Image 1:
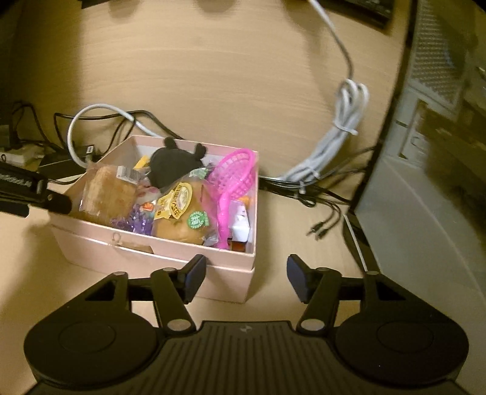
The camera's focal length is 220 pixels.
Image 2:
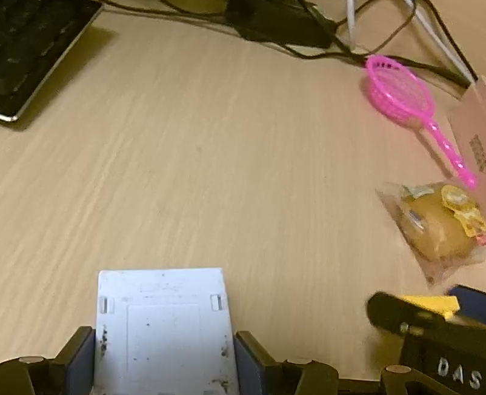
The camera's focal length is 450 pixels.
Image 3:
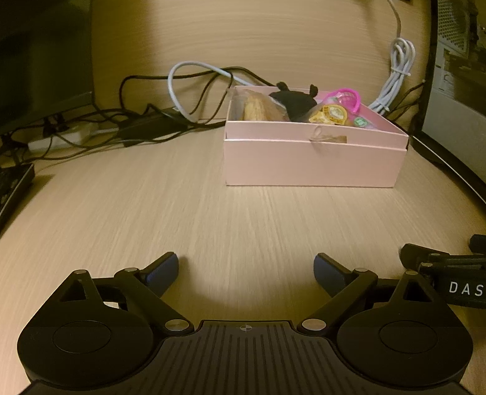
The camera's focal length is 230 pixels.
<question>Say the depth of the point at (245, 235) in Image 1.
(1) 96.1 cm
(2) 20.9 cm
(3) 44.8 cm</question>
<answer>2</answer>
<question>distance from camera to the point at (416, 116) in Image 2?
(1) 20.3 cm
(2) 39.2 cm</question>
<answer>2</answer>
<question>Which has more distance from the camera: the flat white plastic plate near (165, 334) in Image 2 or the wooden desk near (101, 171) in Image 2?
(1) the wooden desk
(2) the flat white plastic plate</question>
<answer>1</answer>
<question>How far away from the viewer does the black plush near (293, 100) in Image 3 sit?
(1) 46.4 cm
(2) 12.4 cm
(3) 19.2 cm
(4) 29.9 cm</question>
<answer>4</answer>
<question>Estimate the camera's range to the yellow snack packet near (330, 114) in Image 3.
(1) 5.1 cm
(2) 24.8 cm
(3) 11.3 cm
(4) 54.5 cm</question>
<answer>2</answer>
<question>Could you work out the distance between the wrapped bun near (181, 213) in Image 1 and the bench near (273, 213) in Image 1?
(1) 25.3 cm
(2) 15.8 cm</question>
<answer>2</answer>
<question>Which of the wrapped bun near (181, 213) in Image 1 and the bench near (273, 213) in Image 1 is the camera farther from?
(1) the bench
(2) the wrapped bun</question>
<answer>1</answer>
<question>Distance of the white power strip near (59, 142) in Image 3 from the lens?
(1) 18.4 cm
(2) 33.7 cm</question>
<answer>2</answer>
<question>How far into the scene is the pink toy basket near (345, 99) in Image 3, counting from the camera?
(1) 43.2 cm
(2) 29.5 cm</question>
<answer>2</answer>
